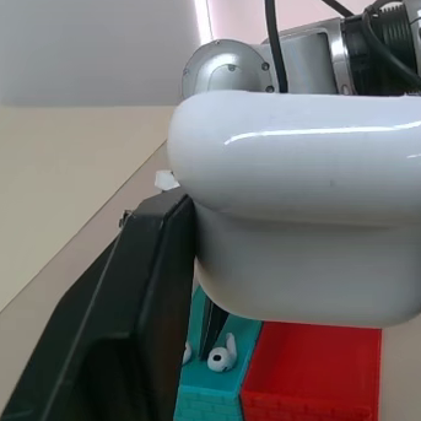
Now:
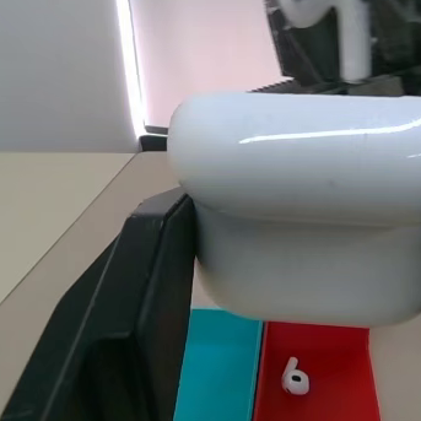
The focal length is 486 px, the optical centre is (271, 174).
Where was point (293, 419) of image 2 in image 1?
hidden
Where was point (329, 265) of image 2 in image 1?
moved
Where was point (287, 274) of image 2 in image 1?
moved
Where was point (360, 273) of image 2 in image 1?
moved
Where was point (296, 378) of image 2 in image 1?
hidden
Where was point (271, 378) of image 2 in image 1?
hidden
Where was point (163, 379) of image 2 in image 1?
on the gripper
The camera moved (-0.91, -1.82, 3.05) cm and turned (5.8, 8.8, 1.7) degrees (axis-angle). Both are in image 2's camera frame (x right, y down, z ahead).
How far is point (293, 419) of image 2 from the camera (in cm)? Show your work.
Match in image 1: hidden, so can't triangulate
Estimated depth ≈ 29.4 cm
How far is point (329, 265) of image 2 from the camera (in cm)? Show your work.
Match in image 1: it moved, so can't triangulate
Estimated depth ≈ 9.3 cm
